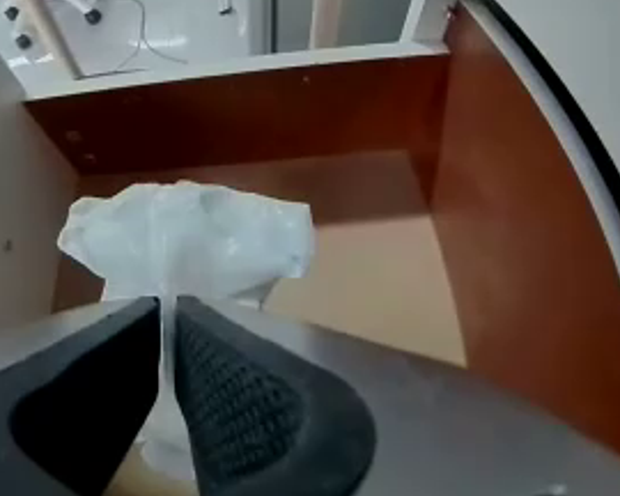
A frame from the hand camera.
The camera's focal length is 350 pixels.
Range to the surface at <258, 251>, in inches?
4.9 inches
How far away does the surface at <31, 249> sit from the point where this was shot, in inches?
7.0 inches
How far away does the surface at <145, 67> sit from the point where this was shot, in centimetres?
88.9 centimetres
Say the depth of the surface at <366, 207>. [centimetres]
26.6 centimetres
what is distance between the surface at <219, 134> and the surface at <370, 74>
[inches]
4.2 inches
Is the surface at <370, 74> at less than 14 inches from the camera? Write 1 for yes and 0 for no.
1
